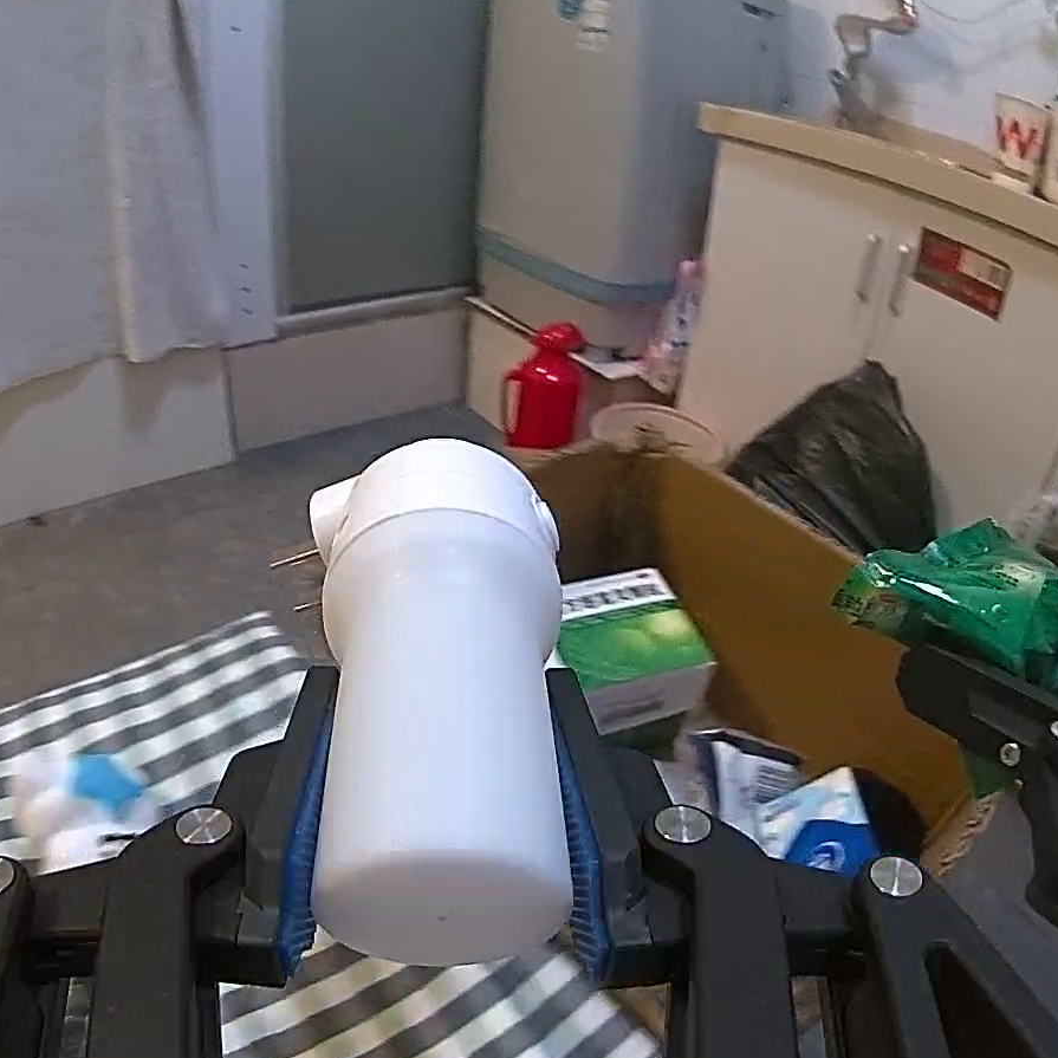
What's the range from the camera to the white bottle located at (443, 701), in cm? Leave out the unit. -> 9.2
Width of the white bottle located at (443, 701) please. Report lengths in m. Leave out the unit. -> 0.030
